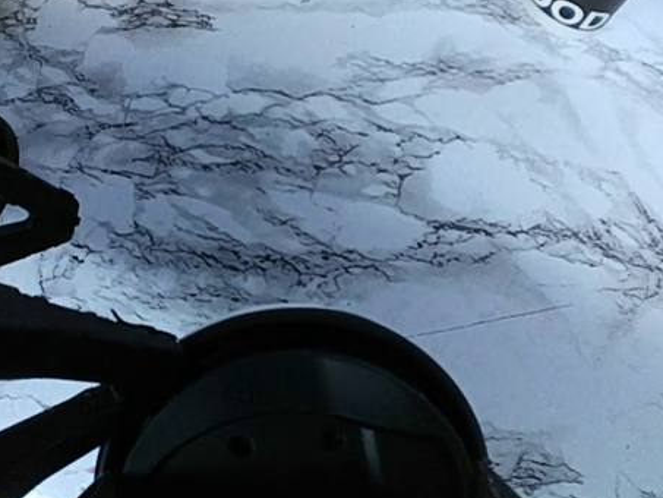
Where along the depth axis is pixel [318, 145], counting from the camera? Report lengths in m. Round it. Number only. 0.25
Where along the depth axis is pixel [169, 232], counting from the camera? Report lengths in m. Round it. Number only. 0.23
Where along the depth axis is pixel [319, 131], counting from the camera? Report lengths in m. Round it. Number only. 0.25
Where along the depth axis is pixel [372, 267], counting from the camera? Report lengths in m. Round it. Number only. 0.23
